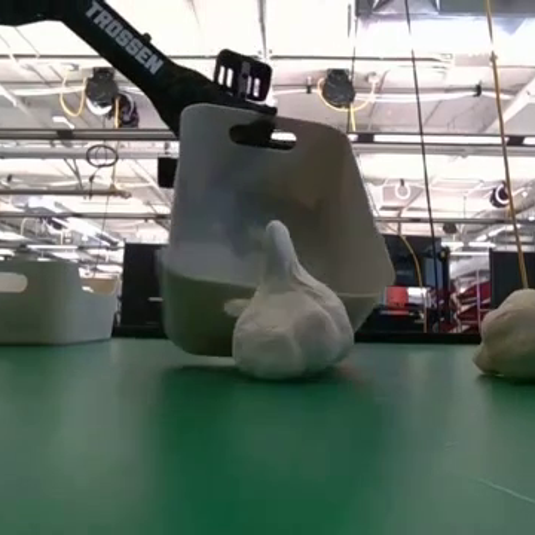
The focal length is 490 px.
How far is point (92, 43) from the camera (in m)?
0.524
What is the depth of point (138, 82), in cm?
54.2
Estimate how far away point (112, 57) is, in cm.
52.6
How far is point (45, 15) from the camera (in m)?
0.519
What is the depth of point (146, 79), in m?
0.528
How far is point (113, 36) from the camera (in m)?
0.511
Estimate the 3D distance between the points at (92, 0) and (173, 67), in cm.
10.1
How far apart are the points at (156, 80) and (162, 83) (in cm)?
0.8
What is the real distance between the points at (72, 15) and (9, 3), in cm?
8.2
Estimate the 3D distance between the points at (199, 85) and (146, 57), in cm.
6.3
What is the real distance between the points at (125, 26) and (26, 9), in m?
0.108
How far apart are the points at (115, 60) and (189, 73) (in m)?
0.081
